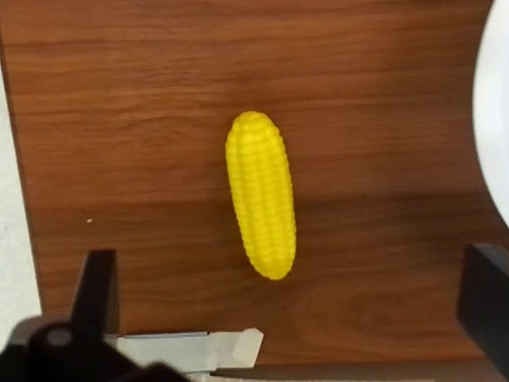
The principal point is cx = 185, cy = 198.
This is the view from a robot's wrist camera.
Prompt: What translation vector, in millimeters, points from the camera to the yellow plastic maize cob? Axes: x right, y down, z forward.
Response: 34, -24, 299

